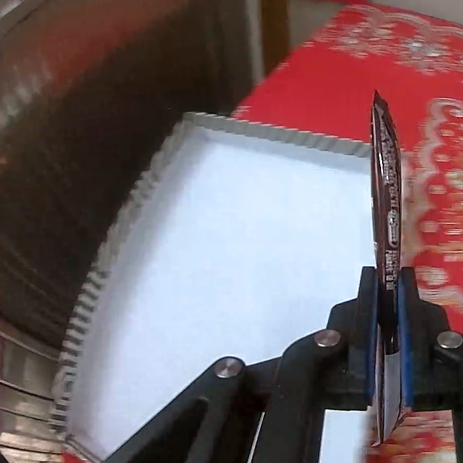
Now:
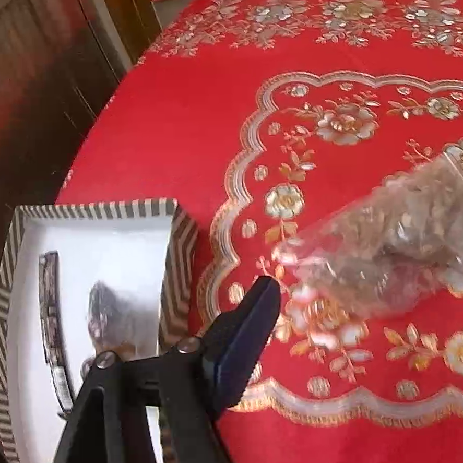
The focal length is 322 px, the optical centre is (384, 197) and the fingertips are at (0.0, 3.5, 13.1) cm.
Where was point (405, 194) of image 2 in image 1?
out of view
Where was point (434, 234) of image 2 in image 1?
out of view
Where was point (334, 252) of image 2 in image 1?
out of view
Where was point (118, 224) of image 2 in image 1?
[316, 156]
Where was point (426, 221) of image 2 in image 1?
out of view
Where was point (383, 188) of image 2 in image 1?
out of view
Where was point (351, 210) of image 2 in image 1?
out of view
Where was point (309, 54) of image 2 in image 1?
[459, 89]
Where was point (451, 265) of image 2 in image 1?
out of view
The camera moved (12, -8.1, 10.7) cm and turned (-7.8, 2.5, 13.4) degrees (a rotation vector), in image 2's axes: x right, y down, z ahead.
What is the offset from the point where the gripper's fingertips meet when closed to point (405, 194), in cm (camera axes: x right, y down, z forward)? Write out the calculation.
Same point in image 1: out of view, so can't triangulate
Depth ≈ 19.4 cm
Right of the camera = (x - centre x) × depth / focal length = (405 - 384) × 19.4 / 322 = 1.3 cm
Down from the camera = (y - centre y) × depth / focal length = (194 - 197) × 19.4 / 322 = -0.2 cm
From the fingertips = (right, down, depth) - fingertips = (1.3, -0.2, 19.4) - (0.0, 3.5, 13.1) = (1.3, -3.7, 6.3) cm
Would the fingertips close on that exact spot? no
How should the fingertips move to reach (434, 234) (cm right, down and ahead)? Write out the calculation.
Same point in image 1: out of view, so can't triangulate
Depth ≈ 18.1 cm
Right of the camera = (x - centre x) × depth / focal length = (434 - 384) × 18.1 / 322 = 2.8 cm
Down from the camera = (y - centre y) × depth / focal length = (234 - 197) × 18.1 / 322 = 2.1 cm
From the fingertips = (right, down, depth) - fingertips = (2.8, 2.1, 18.1) - (0.0, 3.5, 13.1) = (2.8, -1.4, 5.0) cm
Would the fingertips close on that exact spot? no
